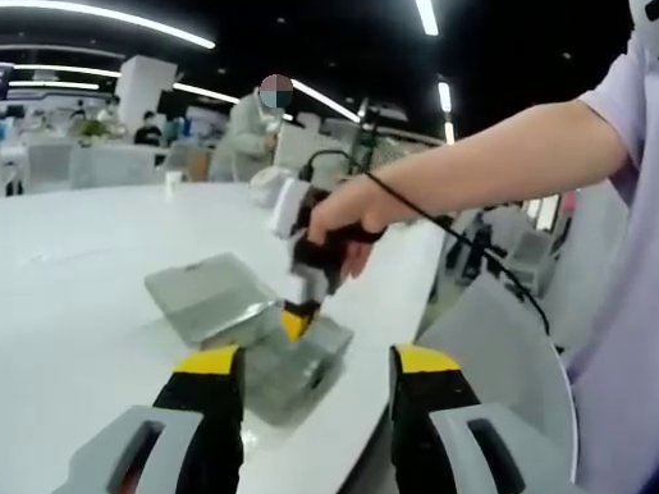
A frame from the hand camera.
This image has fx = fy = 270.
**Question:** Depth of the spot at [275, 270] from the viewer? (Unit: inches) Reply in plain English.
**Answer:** 23.1 inches, roughly.

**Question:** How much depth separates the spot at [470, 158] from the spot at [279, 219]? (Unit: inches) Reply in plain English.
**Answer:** Roughly 3.4 inches.

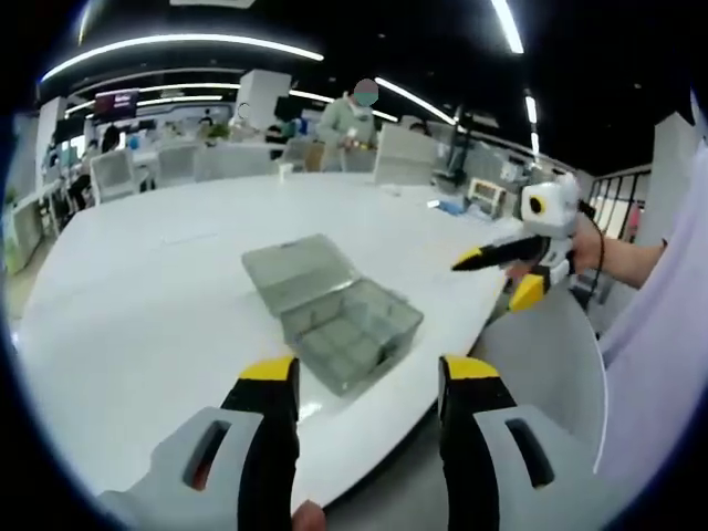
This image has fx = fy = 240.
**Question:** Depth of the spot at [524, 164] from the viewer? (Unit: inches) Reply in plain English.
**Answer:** 160.3 inches, roughly.

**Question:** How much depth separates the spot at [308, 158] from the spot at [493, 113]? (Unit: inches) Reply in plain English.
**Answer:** Roughly 29.8 inches.

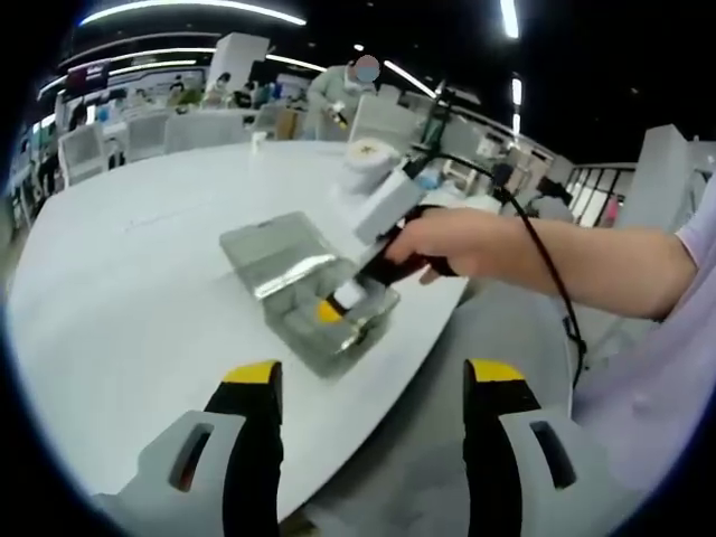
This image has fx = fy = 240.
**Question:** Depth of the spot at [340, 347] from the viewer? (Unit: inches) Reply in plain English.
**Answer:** 11.8 inches, roughly.

